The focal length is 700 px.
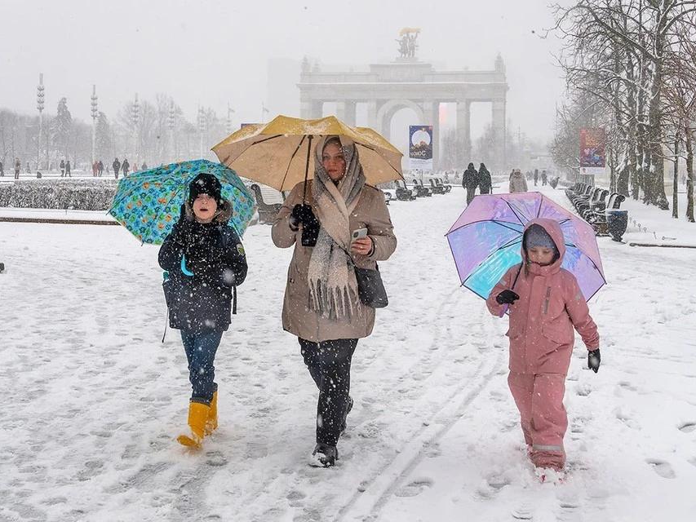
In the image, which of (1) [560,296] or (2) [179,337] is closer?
(1) [560,296]

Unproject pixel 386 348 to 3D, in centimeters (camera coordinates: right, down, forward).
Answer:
(39, 88, 705)

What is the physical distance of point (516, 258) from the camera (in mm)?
4613

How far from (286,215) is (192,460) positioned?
1.58 metres

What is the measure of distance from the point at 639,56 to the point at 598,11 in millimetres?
2429

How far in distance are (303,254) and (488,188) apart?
90.5ft

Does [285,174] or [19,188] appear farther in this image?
[19,188]

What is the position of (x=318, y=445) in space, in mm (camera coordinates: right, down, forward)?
(-175, 1103, 4188)

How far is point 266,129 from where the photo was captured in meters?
3.86

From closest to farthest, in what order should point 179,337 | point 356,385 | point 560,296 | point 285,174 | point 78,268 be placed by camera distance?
1. point 560,296
2. point 285,174
3. point 356,385
4. point 179,337
5. point 78,268

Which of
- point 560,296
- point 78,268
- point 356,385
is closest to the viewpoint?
point 560,296

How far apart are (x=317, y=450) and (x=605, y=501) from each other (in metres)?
1.61

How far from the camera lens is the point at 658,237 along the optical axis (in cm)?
1750

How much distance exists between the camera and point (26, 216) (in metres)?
20.1

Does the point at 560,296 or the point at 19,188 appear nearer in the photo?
the point at 560,296

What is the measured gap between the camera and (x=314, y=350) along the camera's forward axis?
4.18m

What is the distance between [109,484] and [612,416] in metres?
3.38

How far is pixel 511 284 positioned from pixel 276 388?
2456mm

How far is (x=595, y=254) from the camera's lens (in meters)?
4.30

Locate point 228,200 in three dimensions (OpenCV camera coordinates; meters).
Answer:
(-0.80, -0.41, 4.74)

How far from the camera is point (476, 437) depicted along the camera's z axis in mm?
4622

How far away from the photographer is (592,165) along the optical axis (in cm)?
3273

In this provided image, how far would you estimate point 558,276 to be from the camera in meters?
3.92
